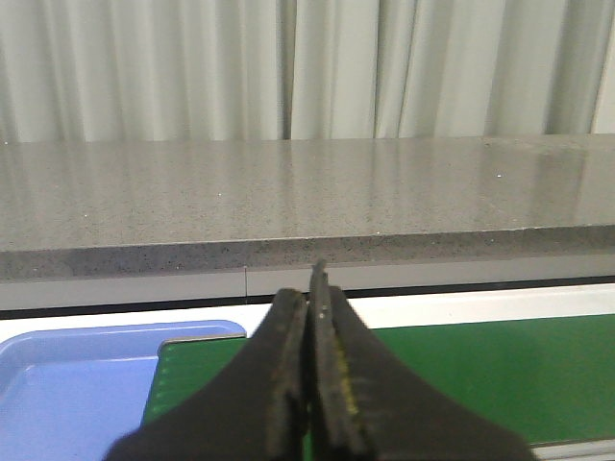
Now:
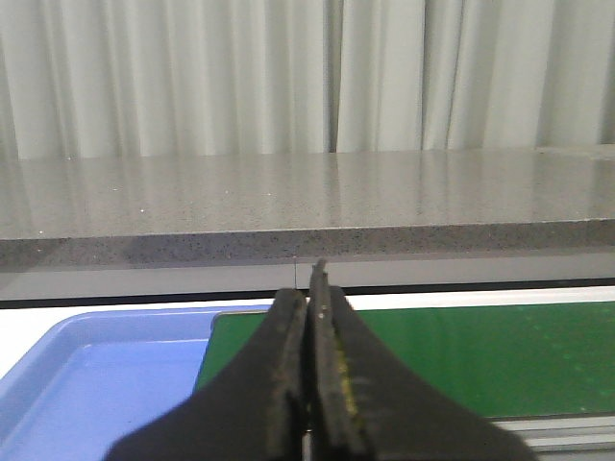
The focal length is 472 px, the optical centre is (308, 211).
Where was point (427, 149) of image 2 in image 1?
[379, 137]
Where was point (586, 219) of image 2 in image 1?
[523, 227]
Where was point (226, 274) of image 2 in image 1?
[175, 284]
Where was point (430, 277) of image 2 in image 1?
[377, 282]
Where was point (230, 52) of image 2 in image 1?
[178, 33]
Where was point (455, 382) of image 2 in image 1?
hidden
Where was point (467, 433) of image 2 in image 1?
on the gripper
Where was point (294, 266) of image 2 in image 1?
[245, 275]
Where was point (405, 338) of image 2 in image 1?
hidden
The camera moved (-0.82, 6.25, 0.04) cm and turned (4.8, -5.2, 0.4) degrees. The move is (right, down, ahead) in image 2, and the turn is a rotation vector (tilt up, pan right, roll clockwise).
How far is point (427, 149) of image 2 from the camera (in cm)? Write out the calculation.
In image 1: (379, 137)
Lens distortion: small
Corrected for the turn = (379, 137) rotated by (-4.8, 5.2, -0.4) degrees = (422, 176)
Disparity in y = 176 - 149 = 27 px
Pixels from centre = 176 - 211 = -35 px
Depth = (focal length * move down - pixels from centre * move ahead) / disparity = (472 * 6.25 - (-35) * 0.04) / 27 = (2950 - (-1.4)) / 27 = 2951.4 / 27 = 109.3 cm
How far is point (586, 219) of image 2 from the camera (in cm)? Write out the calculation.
In image 1: (523, 227)
Lens distortion: small
Corrected for the turn = (523, 227) rotated by (-4.8, 5.2, -0.4) degrees = (579, 267)
Disparity in y = 267 - 219 = 48 px
Pixels from centre = 267 - 211 = 56 px
Depth = (focal length * move down - pixels from centre * move ahead) / disparity = (472 * 6.25 - 56 * 0.04) / 48 = (2950 - 2.24) / 48 = 2947.76 / 48 = 61.4 cm
